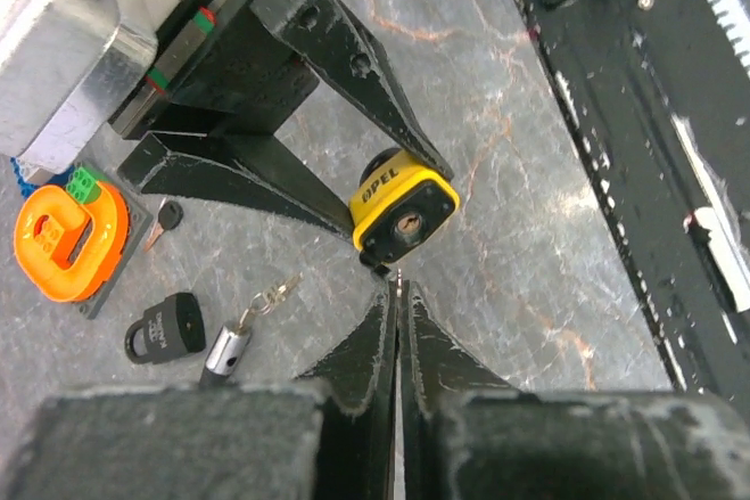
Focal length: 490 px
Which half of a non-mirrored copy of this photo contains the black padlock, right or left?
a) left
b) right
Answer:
a
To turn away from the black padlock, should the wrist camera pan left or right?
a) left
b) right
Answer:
b
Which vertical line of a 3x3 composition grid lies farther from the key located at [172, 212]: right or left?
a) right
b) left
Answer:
a
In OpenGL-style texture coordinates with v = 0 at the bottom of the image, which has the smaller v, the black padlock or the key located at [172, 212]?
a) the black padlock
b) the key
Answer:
a
